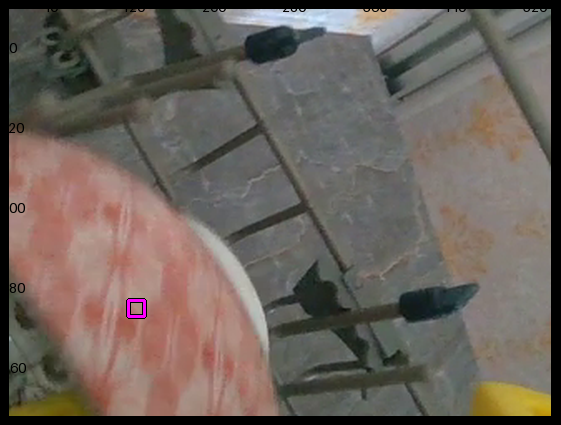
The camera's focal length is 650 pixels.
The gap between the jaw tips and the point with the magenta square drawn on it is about 2.8 cm.
